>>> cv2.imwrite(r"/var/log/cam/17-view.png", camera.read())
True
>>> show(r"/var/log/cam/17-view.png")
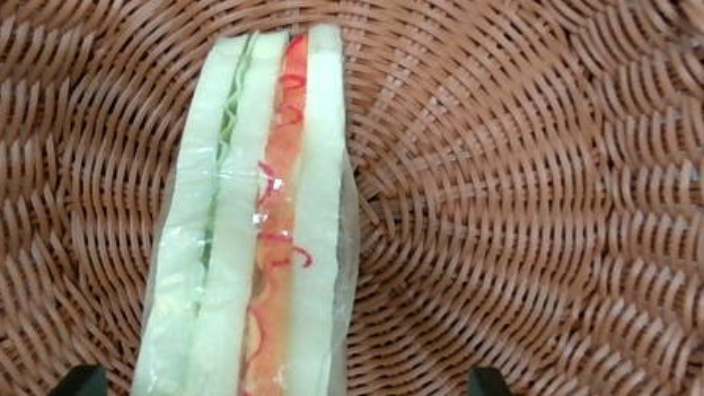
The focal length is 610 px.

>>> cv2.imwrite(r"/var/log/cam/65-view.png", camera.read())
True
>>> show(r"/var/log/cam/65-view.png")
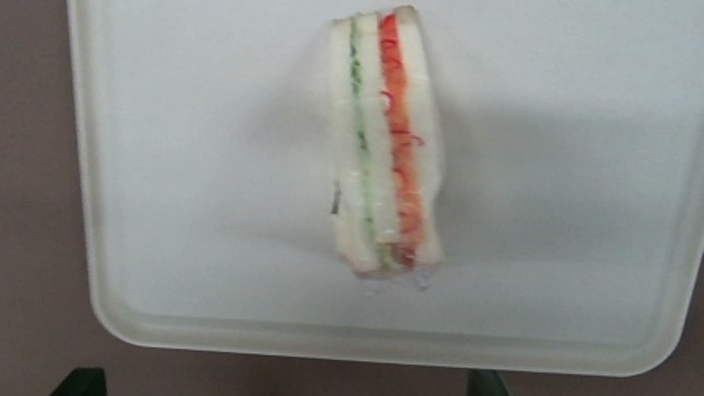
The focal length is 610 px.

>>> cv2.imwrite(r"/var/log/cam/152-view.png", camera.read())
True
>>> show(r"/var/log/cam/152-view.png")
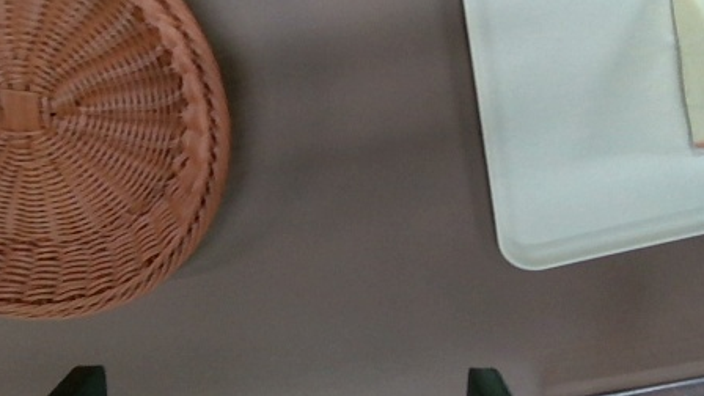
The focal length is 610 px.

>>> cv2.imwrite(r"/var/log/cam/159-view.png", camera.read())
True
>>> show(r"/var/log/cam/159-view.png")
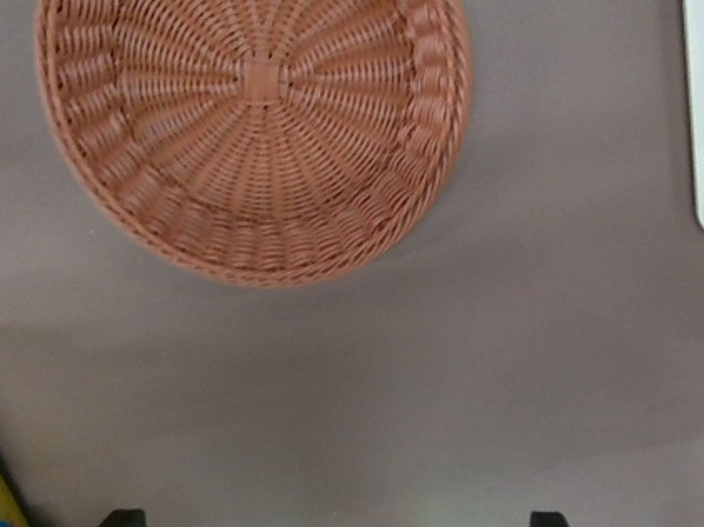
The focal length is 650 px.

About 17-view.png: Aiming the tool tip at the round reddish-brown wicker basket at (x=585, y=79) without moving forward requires 11 centimetres to the right and 8 centimetres up.
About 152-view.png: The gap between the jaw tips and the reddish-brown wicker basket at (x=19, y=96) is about 35 centimetres.
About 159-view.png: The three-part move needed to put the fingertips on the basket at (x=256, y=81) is 9 centimetres to the left, 17 centimetres up and 34 centimetres forward.
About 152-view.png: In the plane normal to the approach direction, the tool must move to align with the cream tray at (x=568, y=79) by 18 centimetres to the right and 8 centimetres up.
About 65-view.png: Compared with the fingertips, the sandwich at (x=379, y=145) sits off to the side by 3 centimetres to the right.
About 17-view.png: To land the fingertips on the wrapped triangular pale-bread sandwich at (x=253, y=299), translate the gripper 1 centimetre to the left, 2 centimetres up and 0 centimetres back.
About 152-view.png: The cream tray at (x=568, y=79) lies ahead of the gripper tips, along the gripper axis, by 29 centimetres.
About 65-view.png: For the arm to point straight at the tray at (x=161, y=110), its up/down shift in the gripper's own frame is 6 centimetres up.
